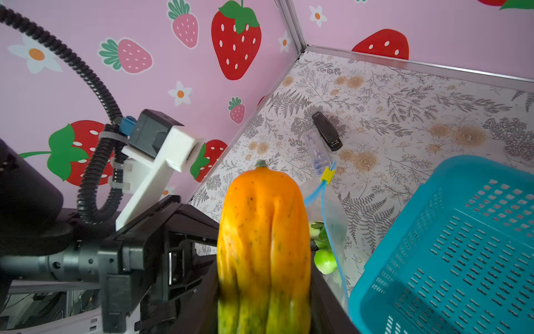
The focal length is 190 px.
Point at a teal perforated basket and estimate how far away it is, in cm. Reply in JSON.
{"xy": [462, 245], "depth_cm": 29.2}
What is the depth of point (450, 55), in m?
0.404
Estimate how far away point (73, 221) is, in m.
0.159
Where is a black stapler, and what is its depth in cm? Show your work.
Pixel: (327, 131)
Edge pixels: (315, 112), (339, 149)
Size in the image = sqrt((339 - 315)**2 + (149 - 112)**2) = 44 px
True size ~ 10.6 cm
Depth = focal length * true size / size in the image = 190 * 10.6 / 44 = 45.8 cm
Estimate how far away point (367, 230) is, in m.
0.362
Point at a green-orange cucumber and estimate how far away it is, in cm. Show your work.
Pixel: (263, 231)
Edge pixels: (216, 247), (309, 246)
Size in the image = sqrt((309 - 216)**2 + (247 - 246)**2) = 93 px
True size ~ 3.8 cm
Depth = focal length * true size / size in the image = 190 * 3.8 / 93 = 7.8 cm
